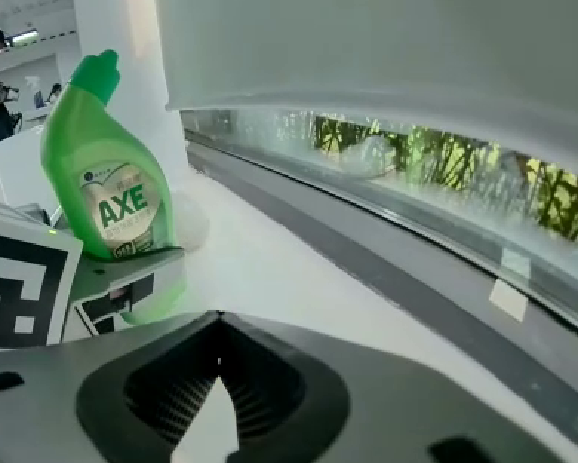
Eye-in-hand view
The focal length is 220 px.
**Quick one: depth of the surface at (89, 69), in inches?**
3.4

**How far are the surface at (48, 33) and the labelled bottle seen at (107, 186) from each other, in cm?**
505.5

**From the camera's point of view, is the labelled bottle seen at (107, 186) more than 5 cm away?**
yes

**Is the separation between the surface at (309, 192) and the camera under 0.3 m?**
no

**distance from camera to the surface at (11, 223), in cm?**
4.6

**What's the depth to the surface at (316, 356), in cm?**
7.5

